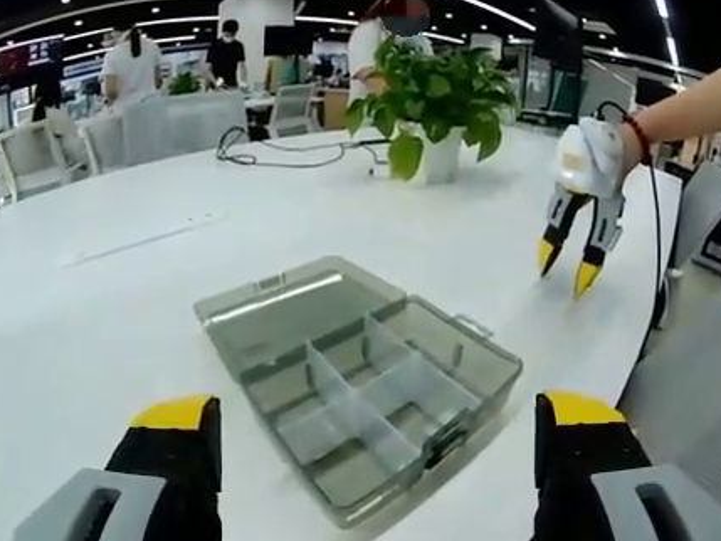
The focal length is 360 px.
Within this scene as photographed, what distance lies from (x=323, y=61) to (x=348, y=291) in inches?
225.35

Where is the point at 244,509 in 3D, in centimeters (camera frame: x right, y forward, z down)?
(-7.2, 17.3, 14.8)

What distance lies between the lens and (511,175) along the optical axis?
823 millimetres

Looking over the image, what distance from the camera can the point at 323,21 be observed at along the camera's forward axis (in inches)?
182.70

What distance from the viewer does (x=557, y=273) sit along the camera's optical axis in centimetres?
41.5

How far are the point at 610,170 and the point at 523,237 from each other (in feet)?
0.85

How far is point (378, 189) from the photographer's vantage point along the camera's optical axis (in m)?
0.68

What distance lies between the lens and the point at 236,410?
0.24m

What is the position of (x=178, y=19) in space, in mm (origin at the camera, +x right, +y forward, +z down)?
(-3138, 4266, -4124)

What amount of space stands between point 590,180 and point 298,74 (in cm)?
389.9

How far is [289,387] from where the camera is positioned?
24.7 cm

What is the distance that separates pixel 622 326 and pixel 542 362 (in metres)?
0.13

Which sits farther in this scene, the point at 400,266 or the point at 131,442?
the point at 400,266

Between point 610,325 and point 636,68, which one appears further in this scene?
point 636,68

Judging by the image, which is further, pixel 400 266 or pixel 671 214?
pixel 671 214

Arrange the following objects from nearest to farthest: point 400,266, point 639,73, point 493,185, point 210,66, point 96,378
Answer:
point 96,378
point 400,266
point 493,185
point 210,66
point 639,73

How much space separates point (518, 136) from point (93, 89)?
6268mm

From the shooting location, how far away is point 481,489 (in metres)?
0.19

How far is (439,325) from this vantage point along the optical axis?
0.28 m

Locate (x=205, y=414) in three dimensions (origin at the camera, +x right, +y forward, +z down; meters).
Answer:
(-0.047, 0.095, 0.045)

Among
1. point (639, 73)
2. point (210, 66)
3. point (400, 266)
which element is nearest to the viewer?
point (400, 266)

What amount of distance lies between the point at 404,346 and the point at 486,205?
46.7 centimetres

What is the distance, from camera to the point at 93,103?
4.06m
